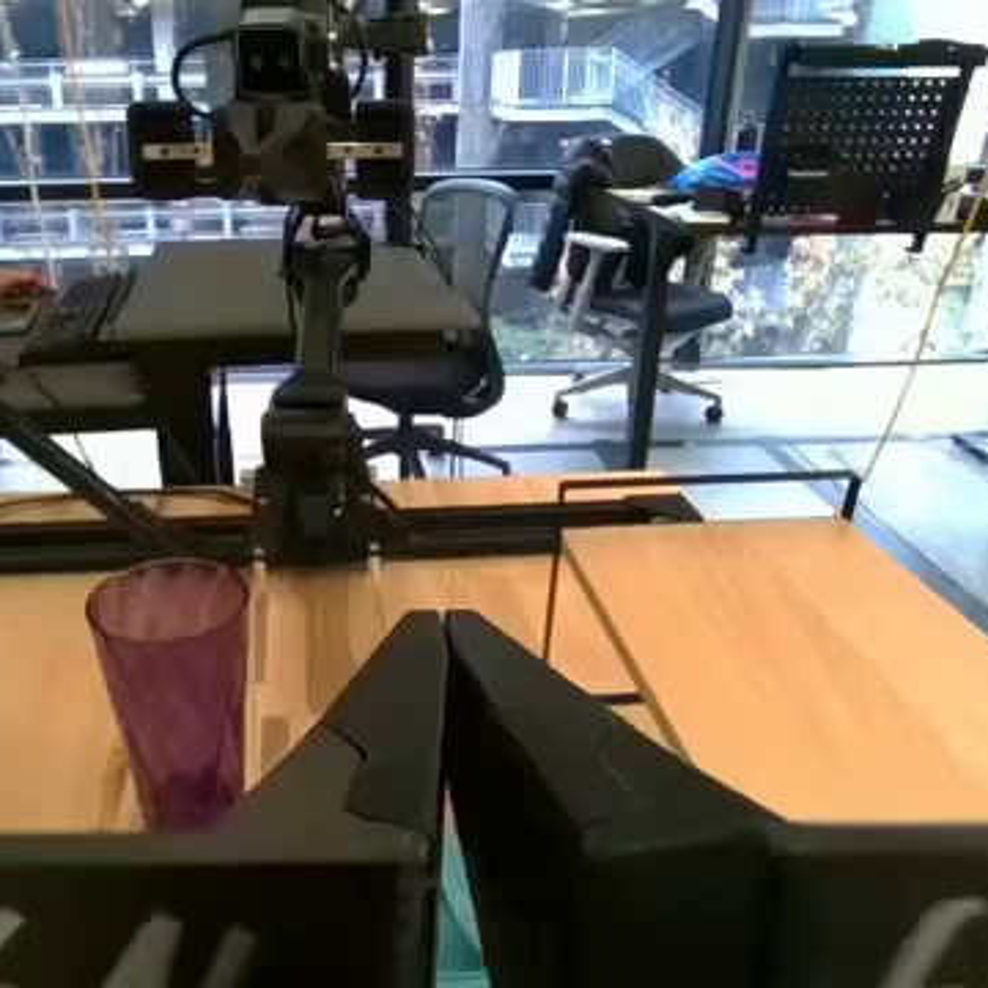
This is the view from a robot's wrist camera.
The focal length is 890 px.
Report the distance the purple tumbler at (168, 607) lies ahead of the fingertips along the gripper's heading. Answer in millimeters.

362 mm

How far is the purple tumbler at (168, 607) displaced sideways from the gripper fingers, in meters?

left by 0.125 m

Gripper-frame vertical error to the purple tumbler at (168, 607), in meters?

down by 0.186 m

